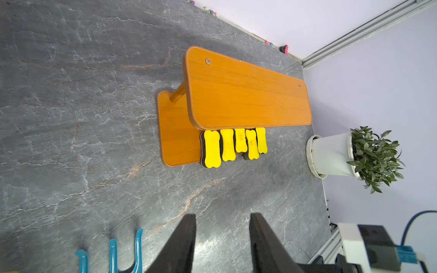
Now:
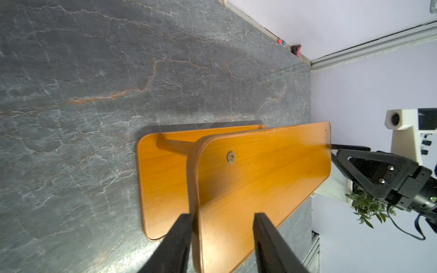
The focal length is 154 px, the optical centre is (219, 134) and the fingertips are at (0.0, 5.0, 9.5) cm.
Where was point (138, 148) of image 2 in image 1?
[158, 98]
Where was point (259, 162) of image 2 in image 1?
[229, 75]
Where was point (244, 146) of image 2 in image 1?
[217, 60]
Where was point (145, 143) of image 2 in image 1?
[162, 96]
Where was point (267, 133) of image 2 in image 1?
[235, 61]
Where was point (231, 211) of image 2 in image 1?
[210, 92]
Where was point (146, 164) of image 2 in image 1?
[163, 110]
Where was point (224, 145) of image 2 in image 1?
[203, 53]
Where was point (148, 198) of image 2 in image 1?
[165, 133]
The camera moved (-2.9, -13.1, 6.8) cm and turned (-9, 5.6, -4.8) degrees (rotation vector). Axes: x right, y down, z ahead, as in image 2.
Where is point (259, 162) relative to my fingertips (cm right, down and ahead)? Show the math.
Match in image 1: (229, 75)
Lens distortion: small
Corrected for the turn = (229, 75) rotated by (9, -5.6, 4.8) degrees = (220, 46)
Shift in y = 46 - 162 = -116 px
Pixels from centre = 46 - 134 = -88 px
Depth = (focal length · move down - pixels from centre · move ahead) / shift = (154 · (-13.1) - (-88) · 6.8) / (-116) = (-2017.4 - (-598.4)) / (-116) = -1419 / (-116) = 12.2 cm
Right of the camera ≈ 3.1 cm
Down from the camera ≈ 2.0 cm
From the fingertips = (right, down, depth) - fingertips = (3.1, 2.0, 12.2) - (0.0, 5.0, 9.5) = (3.1, -3.0, 2.7) cm
Is that point where the fingertips would close? no
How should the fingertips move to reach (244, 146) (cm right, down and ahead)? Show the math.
Match in image 1: (217, 60)
Lens distortion: small
Corrected for the turn = (217, 60) rotated by (9, -5.6, 4.8) degrees = (209, 27)
Shift in y = 27 - 146 = -119 px
Pixels from centre = 27 - 134 = -107 px
Depth = (focal length · move down - pixels from centre · move ahead) / shift = (154 · (-13.1) - (-107) · 6.8) / (-119) = (-2017.4 - (-727.6)) / (-119) = -1289.8 / (-119) = 10.8 cm
Right of the camera ≈ 1.7 cm
Down from the camera ≈ 0.7 cm
From the fingertips = (right, down, depth) - fingertips = (1.7, 0.7, 10.8) - (0.0, 5.0, 9.5) = (1.7, -4.3, 1.3) cm
Is that point where the fingertips would close? no
